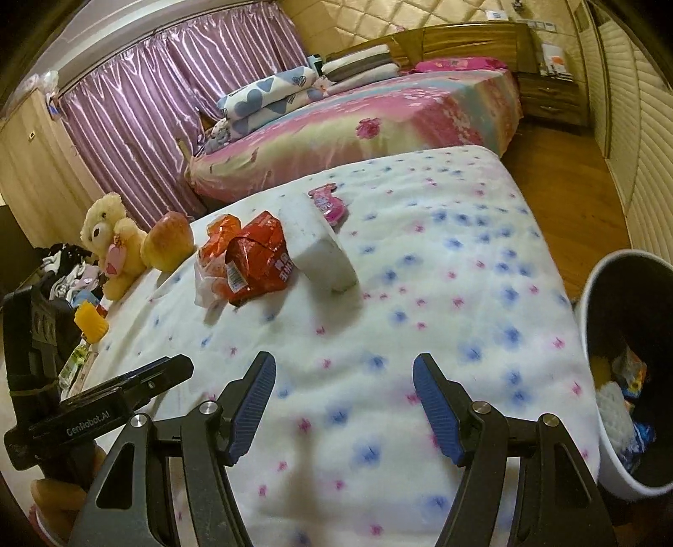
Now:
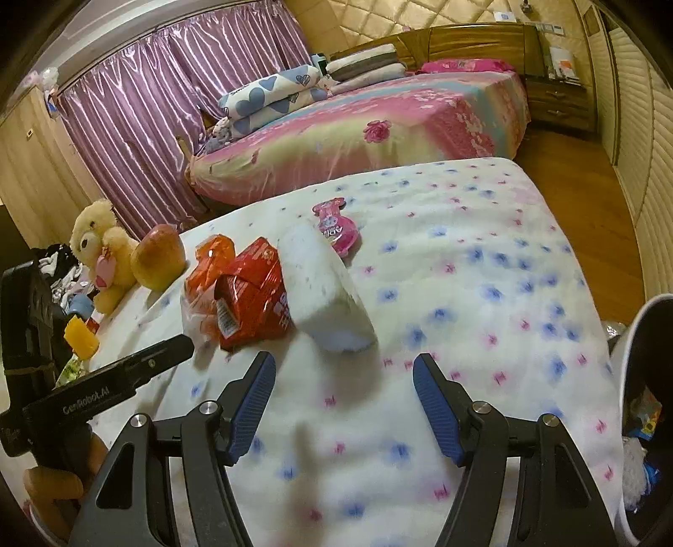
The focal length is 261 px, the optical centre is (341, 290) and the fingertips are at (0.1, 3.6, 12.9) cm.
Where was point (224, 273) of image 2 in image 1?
[235, 237]
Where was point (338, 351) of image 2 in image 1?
[328, 290]
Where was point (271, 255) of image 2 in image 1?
[274, 223]
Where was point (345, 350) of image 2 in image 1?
[333, 290]
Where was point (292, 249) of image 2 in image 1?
[291, 213]
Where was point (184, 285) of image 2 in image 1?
[198, 254]
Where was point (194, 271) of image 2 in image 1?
[207, 242]
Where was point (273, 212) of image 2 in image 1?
[273, 199]
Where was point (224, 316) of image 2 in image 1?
[233, 275]
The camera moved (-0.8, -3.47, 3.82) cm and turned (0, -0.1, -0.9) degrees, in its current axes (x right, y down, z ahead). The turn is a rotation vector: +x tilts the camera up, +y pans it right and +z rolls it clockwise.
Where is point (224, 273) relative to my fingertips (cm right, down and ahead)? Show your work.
Same point in image 1: (235, 237)
Lens distortion: too large to triangulate
Depth: about 16.6 cm
Right of the camera: about -8.0 cm
Down from the camera: about -1.1 cm
Offset = (right, down, depth) - fingertips = (-8.0, -1.1, 16.6) - (0.1, 3.6, 12.9) = (-8.1, -4.7, 3.7) cm
Between the fingers? no
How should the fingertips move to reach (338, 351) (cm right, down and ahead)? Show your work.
Same point in image 1: (328, 290)
Lens distortion: small
Corrected for the turn = (328, 290) rotated by (0, 0.1, 0.9) degrees = (328, 290)
Disparity in y = 290 - 351 = -61 px
Pixels from centre = 290 - 290 = 0 px
Depth = (focal length * move down - pixels from centre * move ahead) / disparity = (261 * (-3.47) - 0 * 3.82) / (-61) = (-905.67 - 0) / (-61) = -905.67 / (-61) = 14.8 cm
Right of the camera = (x - centre x) * depth / focal length = (338 - 341) * 14.8 / 261 = -0.2 cm
Down from the camera = (y - centre y) * depth / focal length = (351 - 290) * 14.8 / 261 = 3.5 cm
Offset = (right, down, depth) - fingertips = (-0.2, 3.5, 14.8) - (0.1, 3.6, 12.9) = (-0.3, -0.1, 1.9) cm
Between the fingers? no
